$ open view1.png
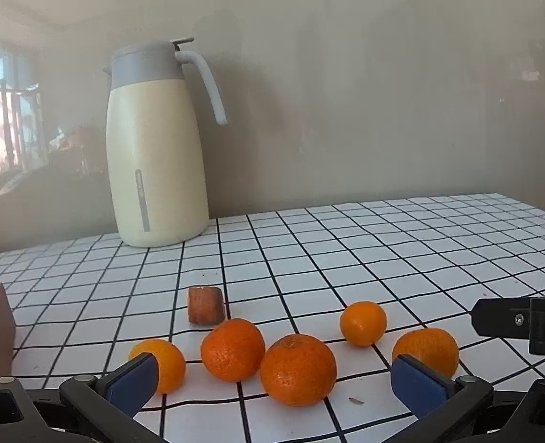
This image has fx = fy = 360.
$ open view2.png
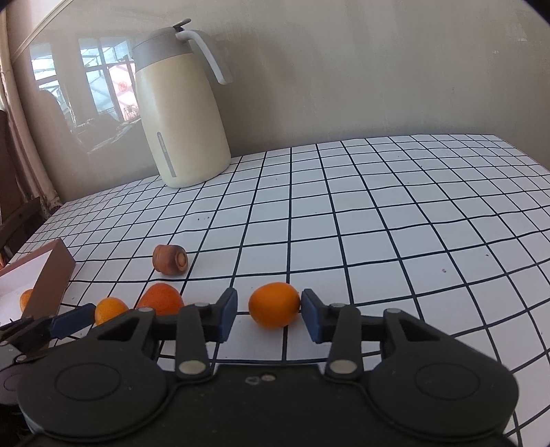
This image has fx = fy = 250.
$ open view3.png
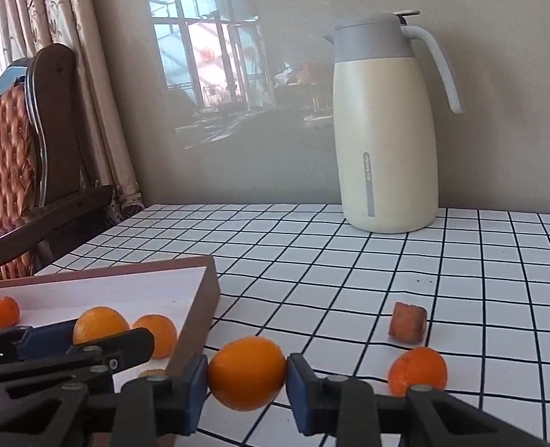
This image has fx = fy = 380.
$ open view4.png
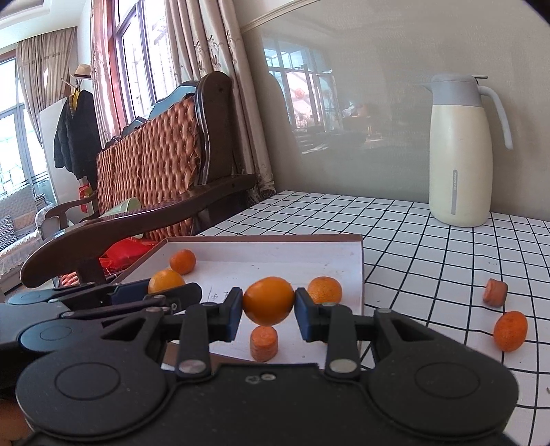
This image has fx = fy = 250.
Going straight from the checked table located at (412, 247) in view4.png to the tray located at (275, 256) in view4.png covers 21.4 cm.
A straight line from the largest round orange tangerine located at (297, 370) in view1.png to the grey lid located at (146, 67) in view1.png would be 39.6 cm long.
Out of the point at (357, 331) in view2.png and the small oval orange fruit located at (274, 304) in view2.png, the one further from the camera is the small oval orange fruit located at (274, 304) in view2.png.
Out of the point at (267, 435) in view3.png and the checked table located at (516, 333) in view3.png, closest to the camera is the point at (267, 435) in view3.png.
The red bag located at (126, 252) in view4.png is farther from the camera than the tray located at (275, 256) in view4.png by 38.7 cm.
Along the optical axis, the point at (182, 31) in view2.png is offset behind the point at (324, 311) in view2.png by 17.8 cm.
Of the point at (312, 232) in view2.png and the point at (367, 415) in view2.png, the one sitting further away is the point at (312, 232) in view2.png.
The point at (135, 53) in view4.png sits 144.8 cm from the camera.
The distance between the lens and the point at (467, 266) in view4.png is 27.5 cm.
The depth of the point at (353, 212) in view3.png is 49.0 cm.
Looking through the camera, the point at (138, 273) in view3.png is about 38.3 cm away.
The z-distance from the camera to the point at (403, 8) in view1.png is 55.0 cm.
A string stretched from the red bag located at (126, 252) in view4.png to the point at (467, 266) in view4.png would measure 89.3 cm.
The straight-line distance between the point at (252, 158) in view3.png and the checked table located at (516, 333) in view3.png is 52.2 cm.
